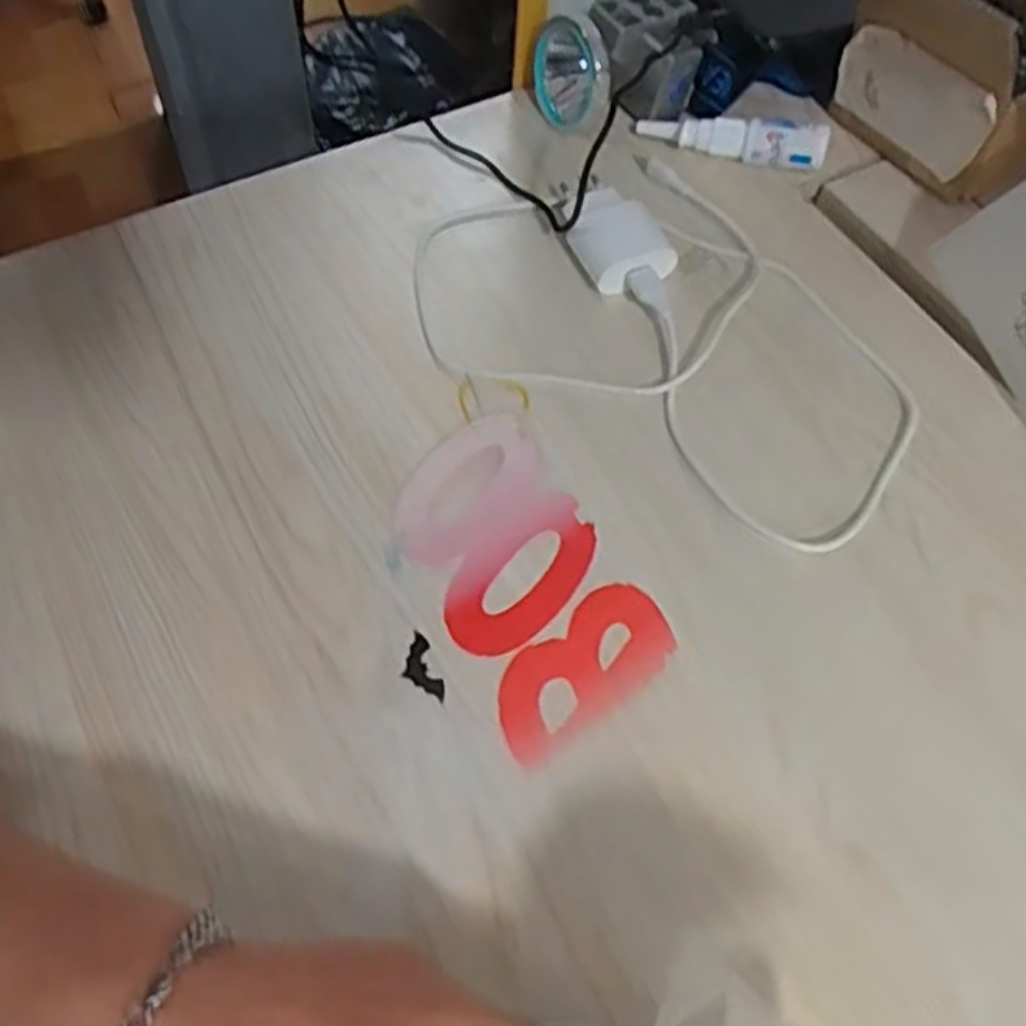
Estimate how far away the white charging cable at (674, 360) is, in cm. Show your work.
Edges: (435, 220), (904, 462)
Physical span ≈ 26.4 cm
Apparent span = √((904 − 435)² + (462 − 220)²) = 528 px
Focal length ≈ 930 px
Depth = focal length × physical span ÷ apparent span = 930 × 26.4 ÷ 528 = 46.5 cm
